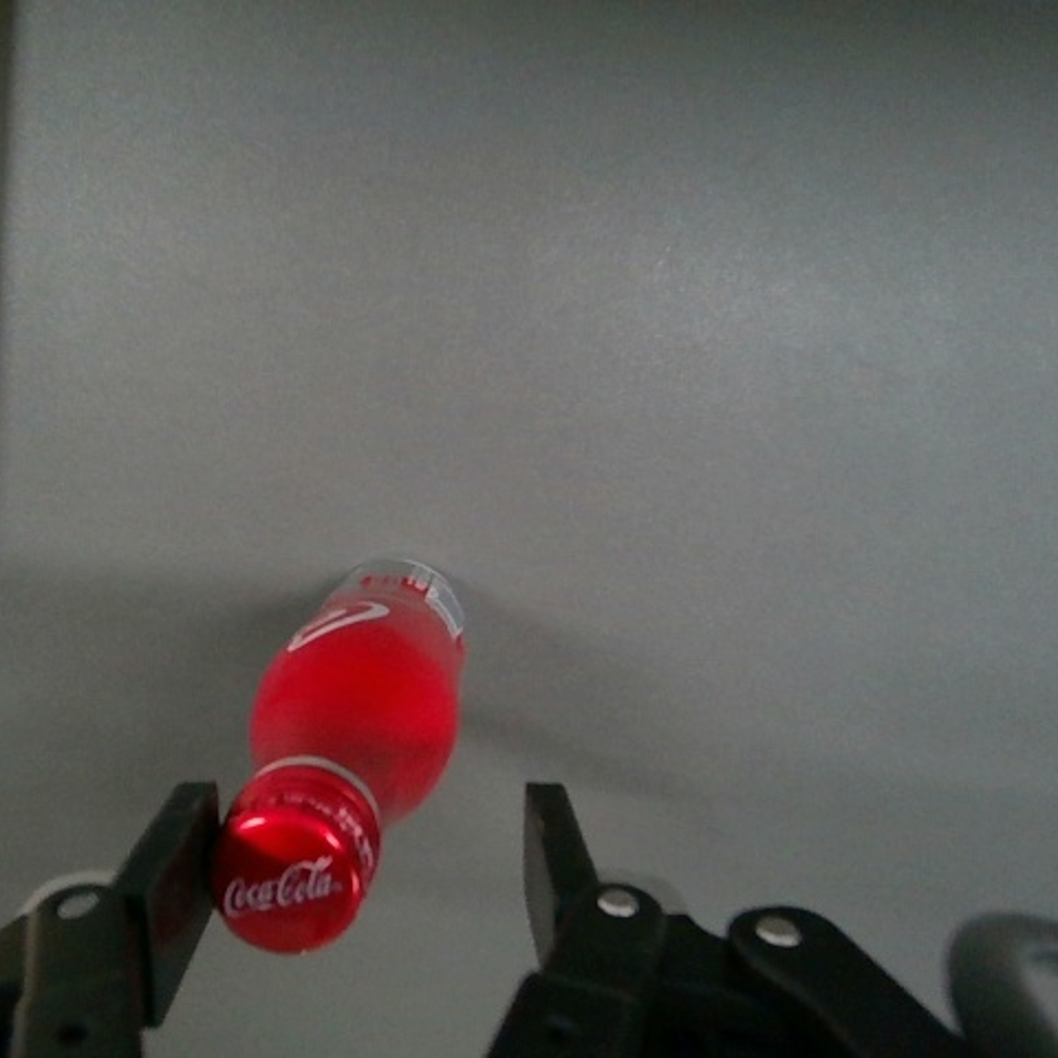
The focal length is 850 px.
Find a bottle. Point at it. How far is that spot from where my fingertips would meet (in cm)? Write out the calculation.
Where the fingertips would meet: pixel (360, 822), depth ≈ 15.5 cm
Bottle: pixel (355, 699), depth ≈ 17.0 cm
Ahead = object depth - fingertip depth = 17.0 - 15.5 = 1.5 cm
Right of the fingertips ≈ -0.2 cm
Down from the fingertips ≈ -1.9 cm
Total distance = sqrt(ahead^2 + right^2 + down^2) = sqrt(1.5^2 + (-0.2)^2 + (-1.9)^2) = 2.4 cm
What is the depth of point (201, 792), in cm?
14.5
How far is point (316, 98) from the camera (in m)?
0.295
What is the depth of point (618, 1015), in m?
0.077
